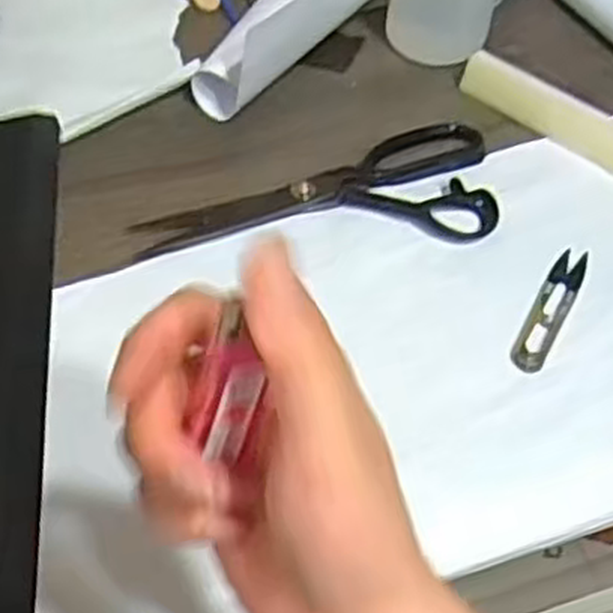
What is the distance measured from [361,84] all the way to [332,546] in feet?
1.726

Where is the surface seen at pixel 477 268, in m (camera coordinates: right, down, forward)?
(0.111, -0.024, 0.620)

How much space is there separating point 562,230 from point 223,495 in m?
0.405

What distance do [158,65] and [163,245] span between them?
0.568ft

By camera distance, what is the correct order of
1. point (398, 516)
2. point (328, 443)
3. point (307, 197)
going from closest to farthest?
1. point (328, 443)
2. point (398, 516)
3. point (307, 197)

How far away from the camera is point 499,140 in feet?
2.215

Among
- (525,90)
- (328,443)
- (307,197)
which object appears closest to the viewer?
(328,443)

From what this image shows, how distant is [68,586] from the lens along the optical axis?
45.4cm

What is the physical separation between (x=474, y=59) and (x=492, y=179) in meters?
0.110

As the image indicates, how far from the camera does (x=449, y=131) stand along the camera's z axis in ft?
2.142

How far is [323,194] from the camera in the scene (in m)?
0.625

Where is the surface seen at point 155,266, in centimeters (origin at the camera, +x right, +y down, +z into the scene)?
(-9.6, -2.5, 59.0)

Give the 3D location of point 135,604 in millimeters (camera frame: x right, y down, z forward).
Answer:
(-87, 152, 460)

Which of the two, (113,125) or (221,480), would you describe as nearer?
(221,480)

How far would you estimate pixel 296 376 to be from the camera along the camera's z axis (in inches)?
9.25

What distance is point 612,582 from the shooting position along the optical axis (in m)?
1.239

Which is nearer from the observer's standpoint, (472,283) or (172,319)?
(172,319)

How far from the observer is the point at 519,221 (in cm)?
62.3

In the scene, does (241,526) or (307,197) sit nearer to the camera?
(241,526)

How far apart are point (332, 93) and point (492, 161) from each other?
13.9 centimetres

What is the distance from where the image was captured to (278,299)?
0.232m

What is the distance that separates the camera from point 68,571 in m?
0.456

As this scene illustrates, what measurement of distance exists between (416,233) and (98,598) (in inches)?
12.12
